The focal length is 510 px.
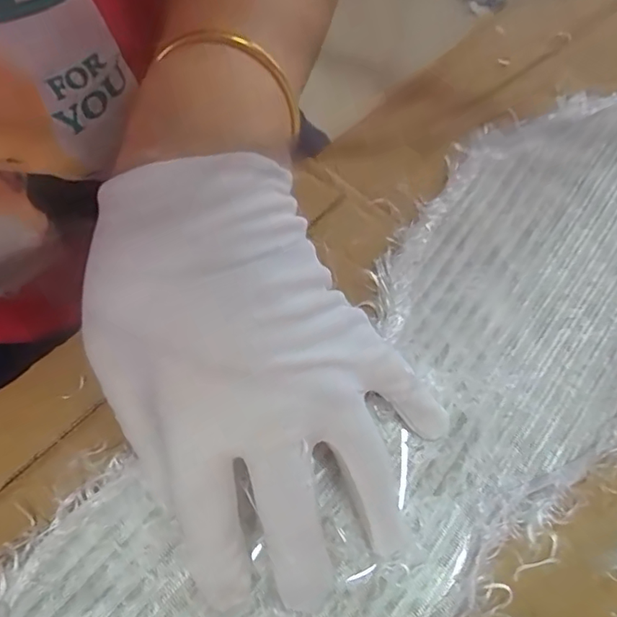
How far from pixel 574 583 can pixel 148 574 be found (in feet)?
0.524

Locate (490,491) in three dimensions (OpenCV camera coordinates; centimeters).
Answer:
(7.1, 7.2, 19.0)

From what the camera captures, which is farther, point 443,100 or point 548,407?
point 443,100

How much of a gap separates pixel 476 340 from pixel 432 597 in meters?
0.108

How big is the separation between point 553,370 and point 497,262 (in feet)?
0.182

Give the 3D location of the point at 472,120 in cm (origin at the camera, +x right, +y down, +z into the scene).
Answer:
(10.2, -11.3, 33.7)

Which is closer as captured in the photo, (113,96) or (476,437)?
(476,437)

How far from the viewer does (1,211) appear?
0.825ft

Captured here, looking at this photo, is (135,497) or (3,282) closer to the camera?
(135,497)

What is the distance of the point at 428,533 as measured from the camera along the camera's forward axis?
0.188 metres

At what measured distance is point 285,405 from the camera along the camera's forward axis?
0.164 metres

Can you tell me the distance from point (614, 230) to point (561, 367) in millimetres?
75

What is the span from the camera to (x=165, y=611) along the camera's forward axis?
0.176m

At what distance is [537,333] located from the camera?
8.83 inches

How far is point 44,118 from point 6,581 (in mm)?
184

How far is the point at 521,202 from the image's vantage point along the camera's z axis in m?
0.252

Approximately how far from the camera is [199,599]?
178mm

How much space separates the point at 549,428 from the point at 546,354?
1.29 inches

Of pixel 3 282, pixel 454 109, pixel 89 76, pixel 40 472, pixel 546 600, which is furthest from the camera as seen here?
pixel 454 109

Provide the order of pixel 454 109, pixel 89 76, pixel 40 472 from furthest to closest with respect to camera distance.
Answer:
1. pixel 454 109
2. pixel 89 76
3. pixel 40 472

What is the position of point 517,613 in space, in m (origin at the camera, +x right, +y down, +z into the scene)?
(0.077, 0.112, 0.173)

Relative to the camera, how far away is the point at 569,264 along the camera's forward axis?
0.237 metres

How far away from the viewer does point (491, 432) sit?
0.205m
